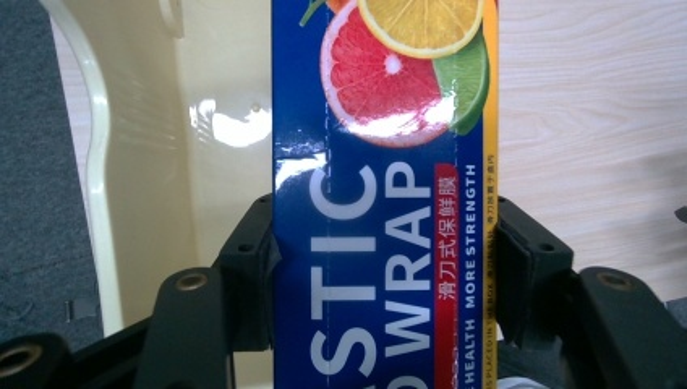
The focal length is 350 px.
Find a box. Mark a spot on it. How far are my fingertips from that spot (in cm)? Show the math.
Where the fingertips would meet: at (373, 218), depth ≈ 11.4 cm
Box: at (381, 213), depth ≈ 8.5 cm
Forward = object depth − fingertip depth = 8.5 − 11.4 = -2.9 cm
Right of the fingertips ≈ -0.1 cm
Down from the fingertips ≈ -0.3 cm
Straight-line distance = √(forward² + right² + down²) = √((-2.9)² + (-0.1)² + (-0.3)²) = 2.9 cm
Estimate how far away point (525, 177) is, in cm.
41.0
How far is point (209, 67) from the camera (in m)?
0.339
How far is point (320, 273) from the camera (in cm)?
8.4
